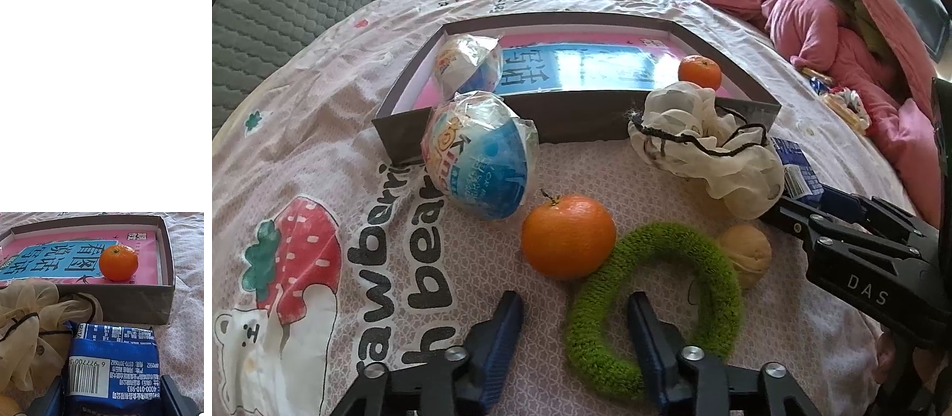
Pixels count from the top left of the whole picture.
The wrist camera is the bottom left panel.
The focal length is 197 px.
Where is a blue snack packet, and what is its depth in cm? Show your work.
Pixel: (113, 372)
Opposite edges: (67, 368), (160, 379)
Apparent span = √((160 - 67)² + (379 - 368)²) = 94 px
Real span ≈ 5.1 cm
Distance = focal length × real span / apparent span = 197 × 5.1 / 94 = 10.7 cm
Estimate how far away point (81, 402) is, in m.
0.095
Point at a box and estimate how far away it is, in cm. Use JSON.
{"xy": [160, 296], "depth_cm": 14.5}
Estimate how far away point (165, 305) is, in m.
0.150
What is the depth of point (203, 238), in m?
0.294
